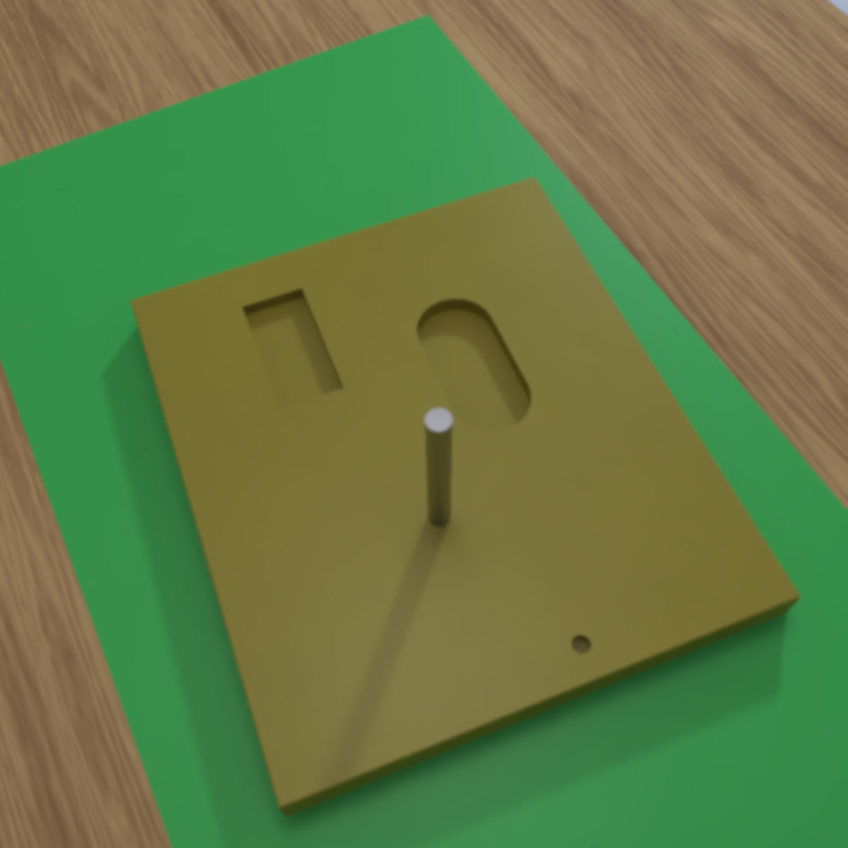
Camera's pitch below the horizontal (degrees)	59°
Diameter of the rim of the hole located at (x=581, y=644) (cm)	0.6cm
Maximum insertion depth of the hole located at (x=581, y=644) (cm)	0.4cm
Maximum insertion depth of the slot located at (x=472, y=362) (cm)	0.7cm
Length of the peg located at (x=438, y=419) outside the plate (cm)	6.2cm
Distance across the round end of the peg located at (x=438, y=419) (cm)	0.8cm
